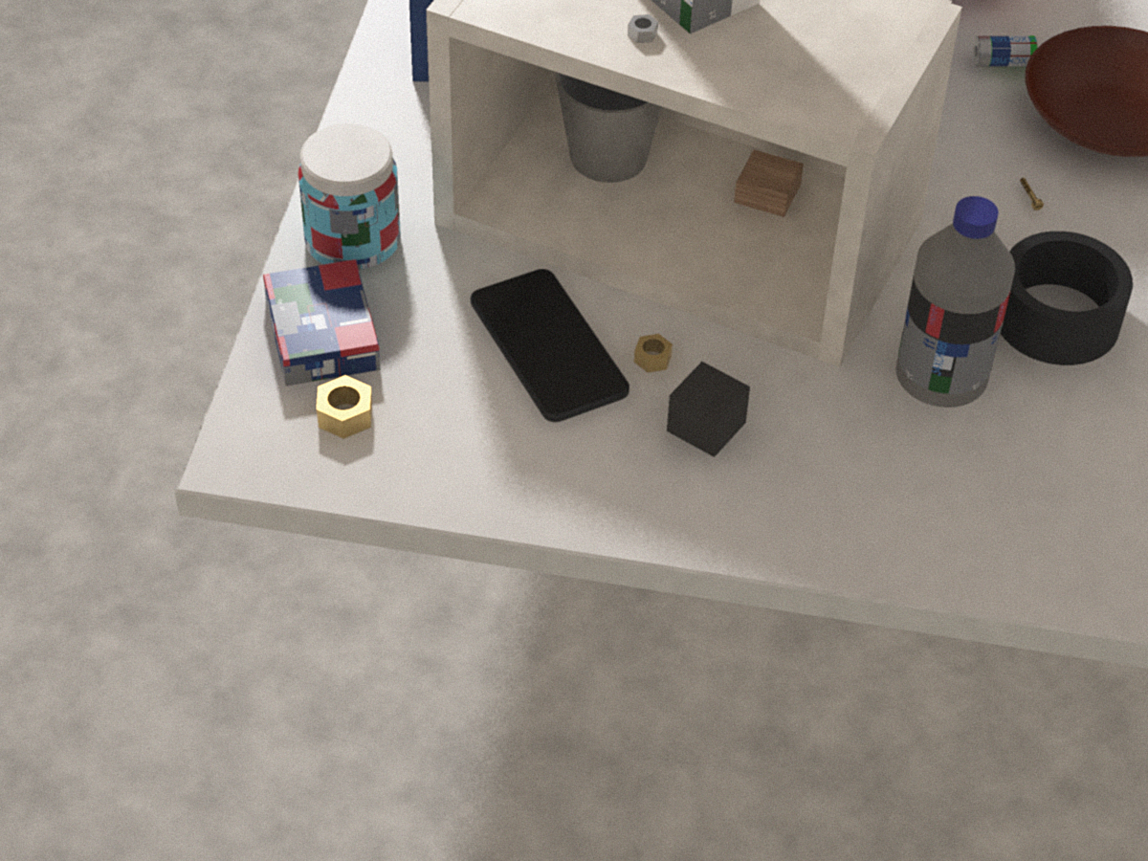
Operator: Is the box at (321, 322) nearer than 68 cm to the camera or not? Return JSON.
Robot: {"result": false}
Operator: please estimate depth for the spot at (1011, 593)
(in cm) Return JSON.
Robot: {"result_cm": 154}
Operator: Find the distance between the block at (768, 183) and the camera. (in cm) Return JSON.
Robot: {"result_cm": 175}
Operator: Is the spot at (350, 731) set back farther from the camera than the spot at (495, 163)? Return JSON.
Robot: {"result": true}
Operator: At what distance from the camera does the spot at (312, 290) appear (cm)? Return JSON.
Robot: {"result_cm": 168}
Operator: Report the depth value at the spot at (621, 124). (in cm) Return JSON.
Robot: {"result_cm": 172}
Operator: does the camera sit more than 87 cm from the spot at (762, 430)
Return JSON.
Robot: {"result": true}
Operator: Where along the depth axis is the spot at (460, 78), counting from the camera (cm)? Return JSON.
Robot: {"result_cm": 167}
